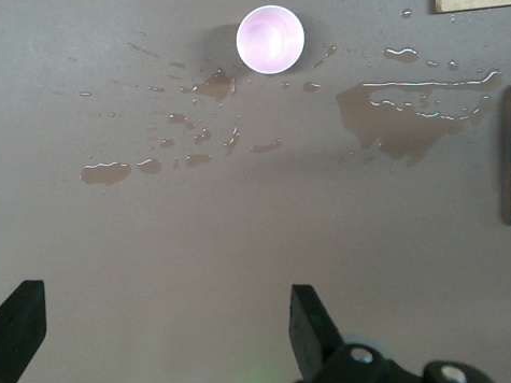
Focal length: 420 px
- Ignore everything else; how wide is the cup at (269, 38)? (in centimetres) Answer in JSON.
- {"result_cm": 7.9}
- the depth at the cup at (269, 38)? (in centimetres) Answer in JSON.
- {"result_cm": 50.0}
